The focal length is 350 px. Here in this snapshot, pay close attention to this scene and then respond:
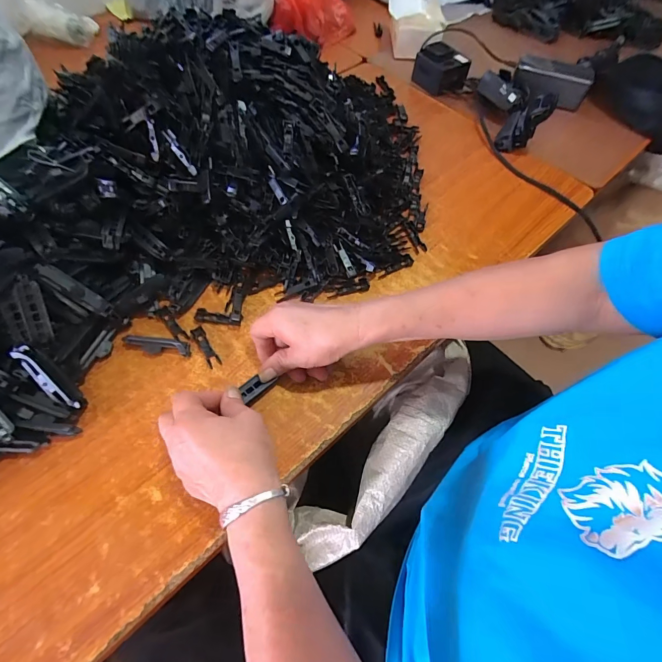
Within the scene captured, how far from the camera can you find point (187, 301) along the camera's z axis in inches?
16.59

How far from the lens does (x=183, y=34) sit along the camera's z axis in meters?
0.412

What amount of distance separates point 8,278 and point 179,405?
0.690ft

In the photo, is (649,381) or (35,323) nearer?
(649,381)

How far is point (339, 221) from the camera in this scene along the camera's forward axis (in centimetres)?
46.7

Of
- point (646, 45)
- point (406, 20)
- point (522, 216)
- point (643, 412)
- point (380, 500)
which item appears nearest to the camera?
point (643, 412)

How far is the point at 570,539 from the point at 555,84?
0.759 meters

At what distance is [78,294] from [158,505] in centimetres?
22.4

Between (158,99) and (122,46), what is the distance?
0.308 feet

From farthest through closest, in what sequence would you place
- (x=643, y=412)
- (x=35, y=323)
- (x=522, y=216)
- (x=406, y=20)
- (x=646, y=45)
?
(x=646, y=45) > (x=406, y=20) > (x=522, y=216) > (x=35, y=323) > (x=643, y=412)

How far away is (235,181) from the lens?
1.362 ft

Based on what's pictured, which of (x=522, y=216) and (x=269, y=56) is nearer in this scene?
(x=269, y=56)

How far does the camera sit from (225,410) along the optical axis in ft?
1.085

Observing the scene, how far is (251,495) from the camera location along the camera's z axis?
257 millimetres

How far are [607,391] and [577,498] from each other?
0.249 feet

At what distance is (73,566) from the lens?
0.301 metres

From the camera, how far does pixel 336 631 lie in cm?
22.8

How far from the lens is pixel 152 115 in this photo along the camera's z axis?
38.7 cm

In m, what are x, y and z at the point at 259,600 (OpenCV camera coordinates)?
(-0.045, 0.169, 0.223)

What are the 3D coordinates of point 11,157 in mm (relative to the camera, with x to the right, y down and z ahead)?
(-315, -171, 350)

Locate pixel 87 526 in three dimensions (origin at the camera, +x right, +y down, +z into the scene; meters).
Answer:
(-0.217, 0.174, 0.315)

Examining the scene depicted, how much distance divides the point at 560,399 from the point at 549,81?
25.94 inches

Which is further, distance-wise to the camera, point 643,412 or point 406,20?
point 406,20
